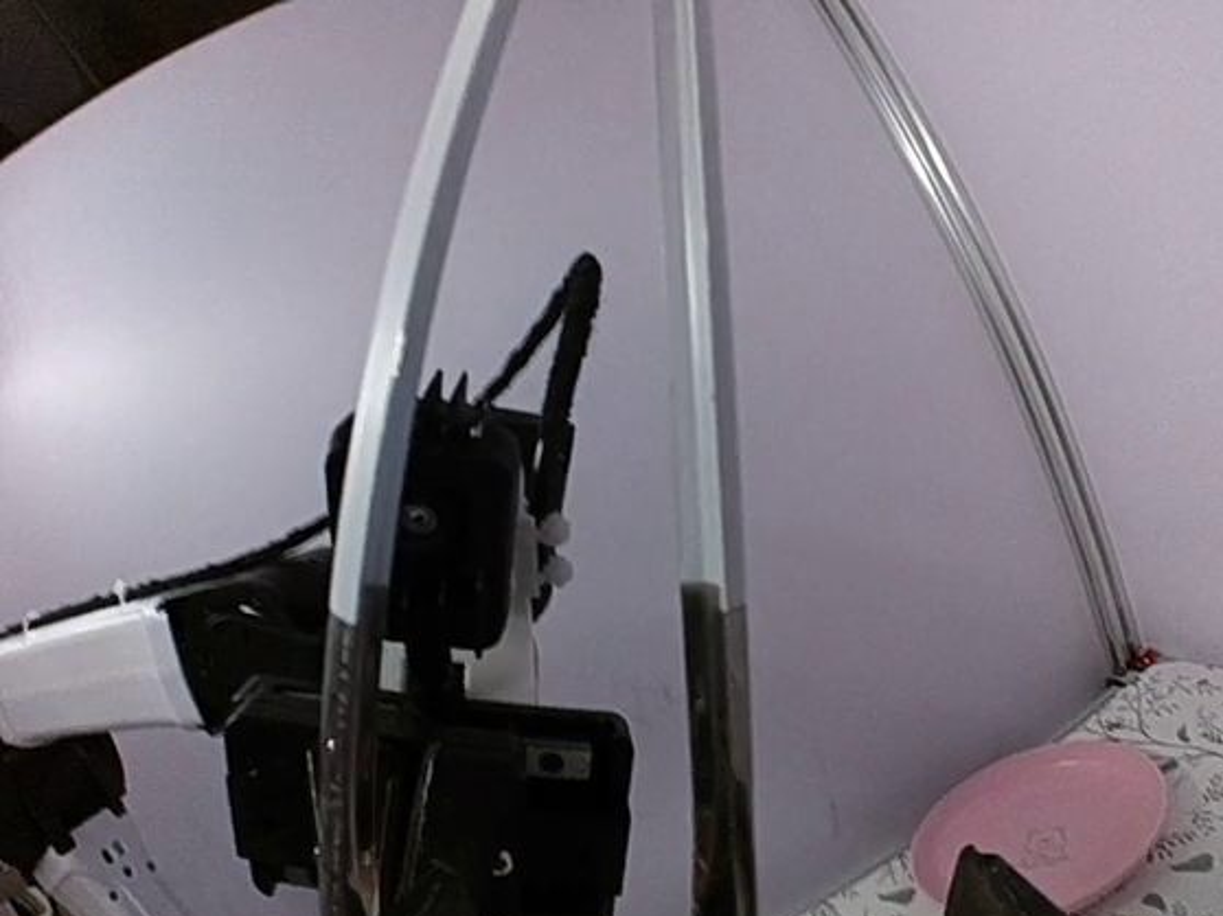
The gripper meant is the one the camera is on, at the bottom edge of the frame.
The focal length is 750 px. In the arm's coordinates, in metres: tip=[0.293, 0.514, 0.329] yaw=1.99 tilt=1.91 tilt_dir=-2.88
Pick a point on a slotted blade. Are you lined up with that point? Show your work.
Slotted blade: at (367, 520)
Spot straight below the gripper: below the picture
Error right in the picture ≈ -0.036 m
Error up in the picture ≈ 0.036 m
Picture right, in the arm's axes = (cos(yaw), sin(yaw)) = (cos(1.99), sin(1.99)) = (-0.407, 0.913)
Picture up, in the arm's axes = (-sin(yaw), cos(yaw)) = (-0.913, -0.407)
Move = error right * picture right + error up * picture up = -0.036 * (-0.407, 0.913) + 0.036 * (-0.913, -0.407) = (-0.018, -0.048) m
Target = tip + move = (0.293, 0.514) + (-0.018, -0.048) = (0.275, 0.466) m
Distance to move = sqrt((-0.018)^2 + (-0.048)^2) = 0.051 m
Lined up (within 0.02 m)? 0.051 >= 0.02, so no
